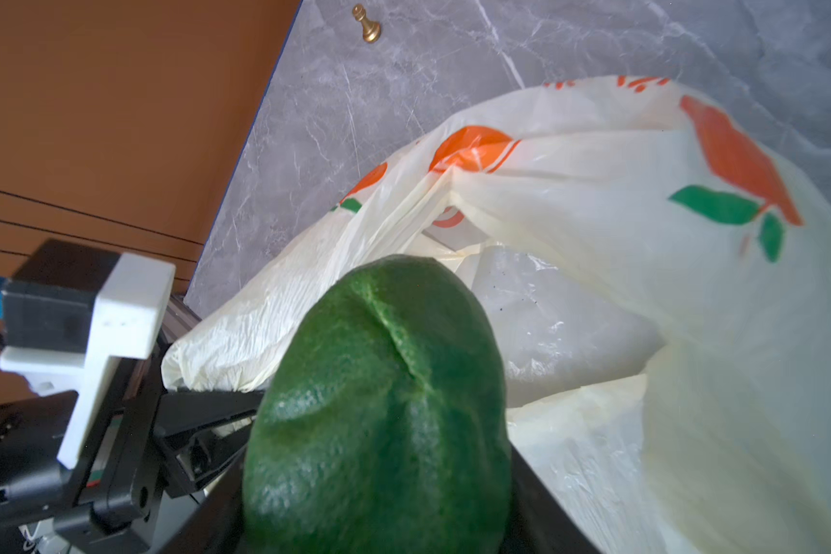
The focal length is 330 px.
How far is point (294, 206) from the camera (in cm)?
50.1
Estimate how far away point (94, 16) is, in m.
0.437
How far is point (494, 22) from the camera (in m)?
0.396
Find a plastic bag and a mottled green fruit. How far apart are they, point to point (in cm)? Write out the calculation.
Plastic bag: at (604, 174), depth ≈ 12.5 cm
Mottled green fruit: at (379, 454), depth ≈ 5.9 cm
Gap in the image plane ≈ 10.6 cm
Depth gap = 12.5 - 5.9 = 6.6 cm
Straight-line distance = sqrt(gap in the image plane^2 + depth gap^2) = sqrt(10.6^2 + 6.6^2) = 12.5 cm
